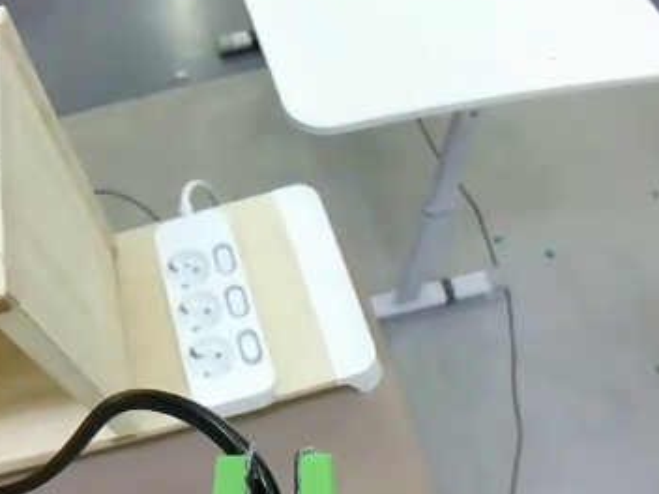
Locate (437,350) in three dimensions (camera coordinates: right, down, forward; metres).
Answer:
(0.260, 0.245, 1.605)

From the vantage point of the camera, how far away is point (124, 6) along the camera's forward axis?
2185 millimetres

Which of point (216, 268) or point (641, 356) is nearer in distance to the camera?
point (216, 268)

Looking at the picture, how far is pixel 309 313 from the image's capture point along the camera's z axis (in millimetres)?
593

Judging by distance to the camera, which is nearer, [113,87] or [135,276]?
[135,276]

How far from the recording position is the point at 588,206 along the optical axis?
71.25 inches

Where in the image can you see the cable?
(148, 397)

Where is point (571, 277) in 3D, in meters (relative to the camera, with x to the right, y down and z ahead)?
(0.634, 0.070, 1.703)

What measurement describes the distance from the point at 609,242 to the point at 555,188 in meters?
0.213

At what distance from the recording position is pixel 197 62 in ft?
6.738

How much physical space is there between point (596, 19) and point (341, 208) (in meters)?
0.998

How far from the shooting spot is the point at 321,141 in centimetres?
191.0

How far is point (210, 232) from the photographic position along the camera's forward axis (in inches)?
22.98

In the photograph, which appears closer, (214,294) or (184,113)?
(214,294)

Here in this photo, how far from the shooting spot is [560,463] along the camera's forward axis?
1473mm

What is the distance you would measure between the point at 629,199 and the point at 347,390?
4.961 ft

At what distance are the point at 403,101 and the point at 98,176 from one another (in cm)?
128.6

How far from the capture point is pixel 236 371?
0.523 metres
